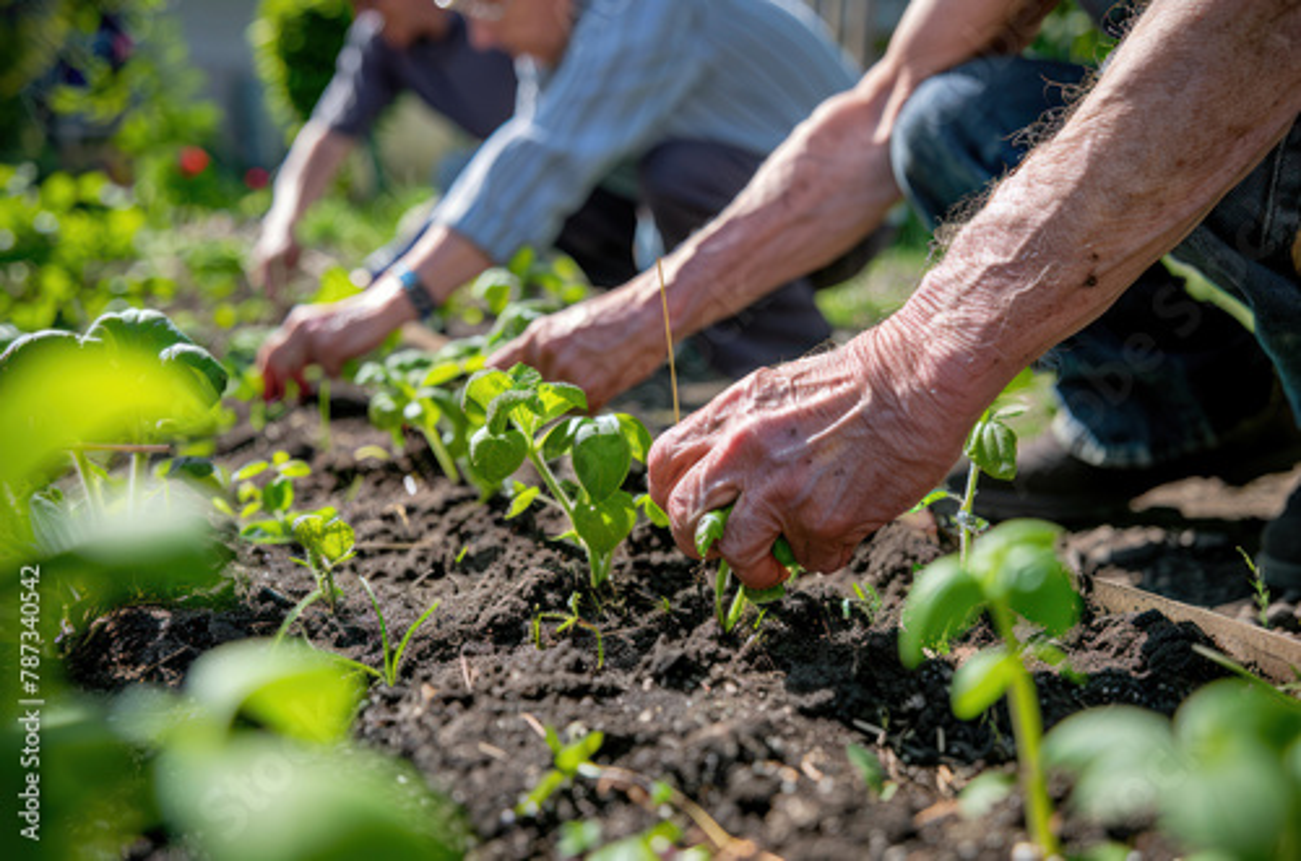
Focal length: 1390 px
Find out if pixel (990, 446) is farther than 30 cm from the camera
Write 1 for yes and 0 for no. 1
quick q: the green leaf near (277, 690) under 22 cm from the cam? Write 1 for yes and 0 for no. 0
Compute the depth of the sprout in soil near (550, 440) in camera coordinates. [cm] 59.2
